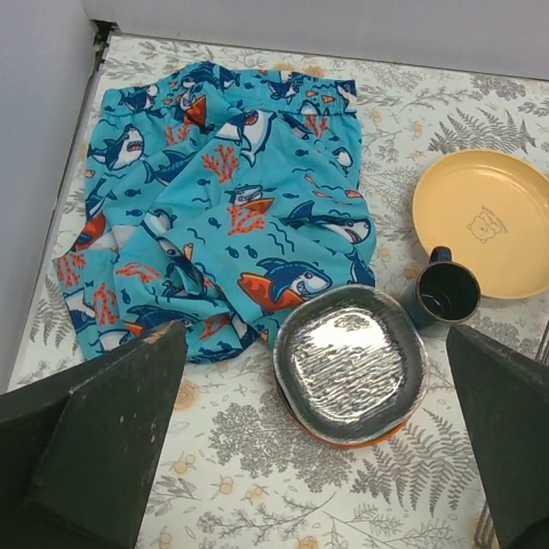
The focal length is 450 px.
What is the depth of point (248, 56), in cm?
61.5
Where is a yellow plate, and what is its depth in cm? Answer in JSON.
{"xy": [492, 221], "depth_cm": 54.9}
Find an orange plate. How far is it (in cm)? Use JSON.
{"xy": [384, 436], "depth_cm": 42.9}
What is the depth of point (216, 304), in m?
0.419
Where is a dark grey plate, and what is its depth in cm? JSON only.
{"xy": [350, 360], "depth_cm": 45.1}
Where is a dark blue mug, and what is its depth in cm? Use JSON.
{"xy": [446, 292], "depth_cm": 48.1}
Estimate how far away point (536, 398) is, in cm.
8.9
